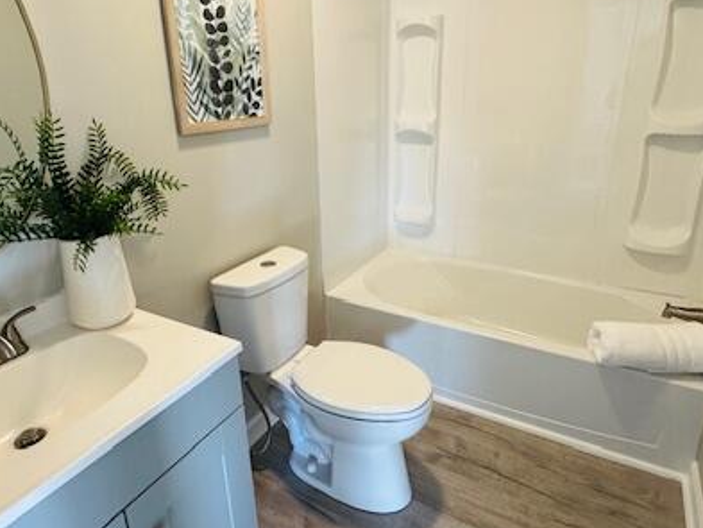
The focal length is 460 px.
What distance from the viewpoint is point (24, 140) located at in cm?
99

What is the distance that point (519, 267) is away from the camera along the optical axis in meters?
2.41

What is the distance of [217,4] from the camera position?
1336mm

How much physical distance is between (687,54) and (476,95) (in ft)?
2.71

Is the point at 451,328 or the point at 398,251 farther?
the point at 398,251

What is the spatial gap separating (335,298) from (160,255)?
978mm

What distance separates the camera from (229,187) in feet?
5.03

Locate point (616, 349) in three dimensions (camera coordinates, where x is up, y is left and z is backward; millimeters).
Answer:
(-286, -910, -1659)

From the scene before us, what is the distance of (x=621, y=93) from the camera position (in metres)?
1.95

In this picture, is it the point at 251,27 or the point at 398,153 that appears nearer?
the point at 251,27

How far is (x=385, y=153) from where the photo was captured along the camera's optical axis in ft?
8.23

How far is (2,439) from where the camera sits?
3.21 feet

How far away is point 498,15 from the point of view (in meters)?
2.07

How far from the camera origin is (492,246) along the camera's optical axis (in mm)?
2446

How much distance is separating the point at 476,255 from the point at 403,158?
2.15 feet

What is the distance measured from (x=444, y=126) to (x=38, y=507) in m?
2.19

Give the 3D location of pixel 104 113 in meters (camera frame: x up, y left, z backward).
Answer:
(0.38, 0.63, -1.12)

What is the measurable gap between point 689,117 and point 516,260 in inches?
37.1

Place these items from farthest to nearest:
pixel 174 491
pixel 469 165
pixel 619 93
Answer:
1. pixel 469 165
2. pixel 619 93
3. pixel 174 491

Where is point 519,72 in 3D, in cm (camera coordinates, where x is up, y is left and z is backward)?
(90, -78, -211)

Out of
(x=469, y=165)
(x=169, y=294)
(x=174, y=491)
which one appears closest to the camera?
(x=174, y=491)

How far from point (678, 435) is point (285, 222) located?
160cm

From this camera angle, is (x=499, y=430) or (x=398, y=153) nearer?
(x=499, y=430)
